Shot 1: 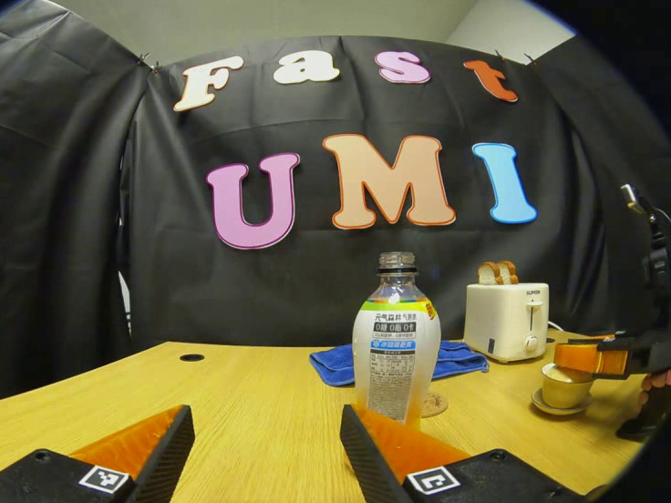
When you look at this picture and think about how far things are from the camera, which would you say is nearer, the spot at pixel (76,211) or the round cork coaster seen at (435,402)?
The round cork coaster seen at (435,402).

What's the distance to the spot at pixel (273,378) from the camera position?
44.1 cm.

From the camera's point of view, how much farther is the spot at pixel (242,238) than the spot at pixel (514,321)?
32.6 cm.

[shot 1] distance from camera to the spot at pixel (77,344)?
47.1 cm.

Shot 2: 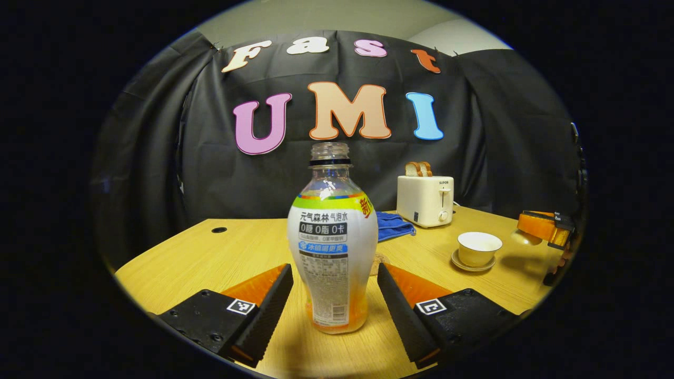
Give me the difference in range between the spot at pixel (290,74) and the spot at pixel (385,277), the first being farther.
46.6 cm.

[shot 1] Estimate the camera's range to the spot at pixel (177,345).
63.3 cm.

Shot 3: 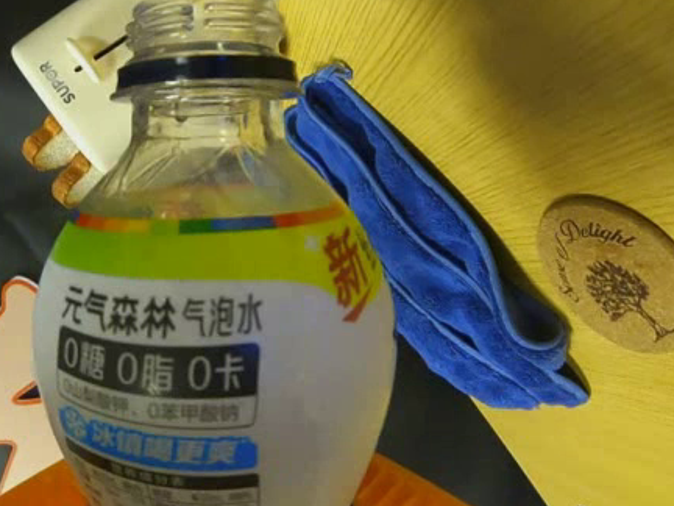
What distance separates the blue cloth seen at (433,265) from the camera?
31.7 cm.

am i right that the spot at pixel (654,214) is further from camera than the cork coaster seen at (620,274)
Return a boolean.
False

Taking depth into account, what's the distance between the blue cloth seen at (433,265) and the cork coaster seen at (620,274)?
13.6 cm.

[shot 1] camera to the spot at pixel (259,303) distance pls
75.1 cm.

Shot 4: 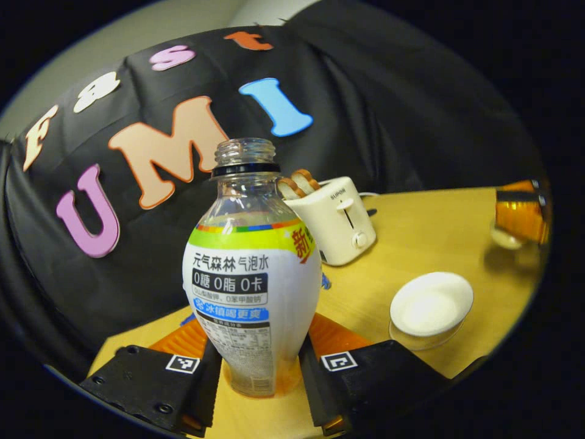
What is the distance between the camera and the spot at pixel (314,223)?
33.5 cm.

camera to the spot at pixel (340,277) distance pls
33.0 cm.

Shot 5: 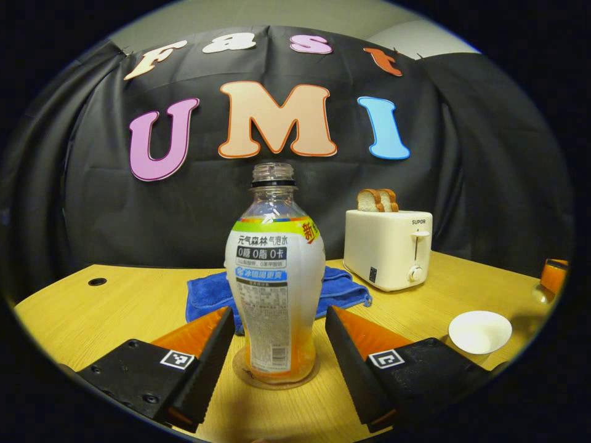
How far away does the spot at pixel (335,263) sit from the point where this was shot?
53.7 cm.

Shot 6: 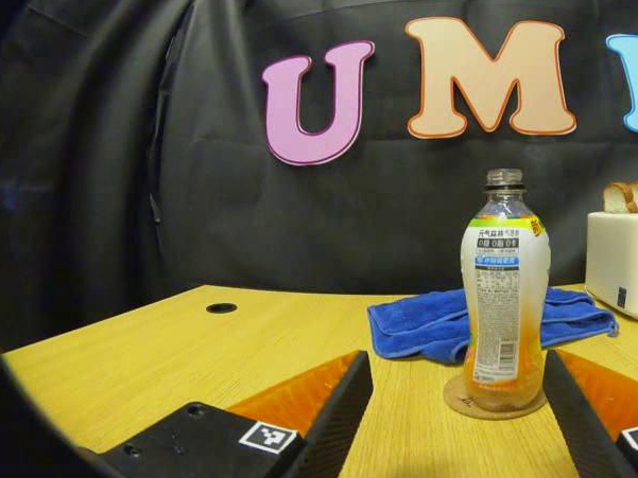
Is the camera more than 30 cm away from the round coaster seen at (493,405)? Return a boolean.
False

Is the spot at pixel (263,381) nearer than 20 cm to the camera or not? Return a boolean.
False

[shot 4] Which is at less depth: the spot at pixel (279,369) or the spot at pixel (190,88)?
The spot at pixel (279,369).

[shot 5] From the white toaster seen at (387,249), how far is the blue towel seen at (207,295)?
30.0 cm.

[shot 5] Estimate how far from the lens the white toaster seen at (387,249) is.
30.2 cm.

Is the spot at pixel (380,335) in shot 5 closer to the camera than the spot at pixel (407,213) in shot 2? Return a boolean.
True

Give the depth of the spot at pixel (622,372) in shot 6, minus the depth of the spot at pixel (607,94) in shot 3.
4.7 cm.

